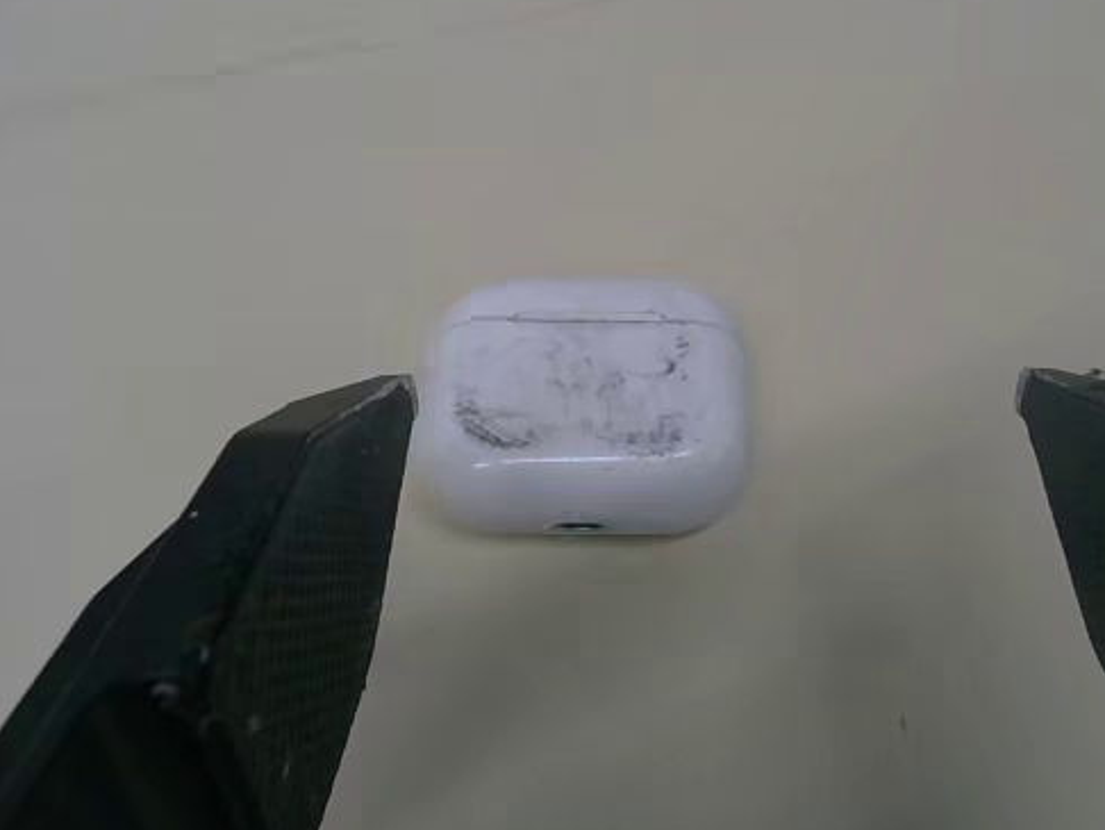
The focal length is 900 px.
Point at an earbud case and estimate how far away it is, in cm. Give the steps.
Position in the image: (583, 403)
Edges: (582, 280), (582, 535)
Apparent span = 535 - 280 = 255 px
Real span ≈ 4.1 cm
Distance from the camera = focal length · real span / apparent span = 900 · 4.1 / 255 = 14.5 cm
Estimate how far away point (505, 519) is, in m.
0.13
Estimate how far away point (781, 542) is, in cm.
14.1
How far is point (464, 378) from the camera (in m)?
0.14
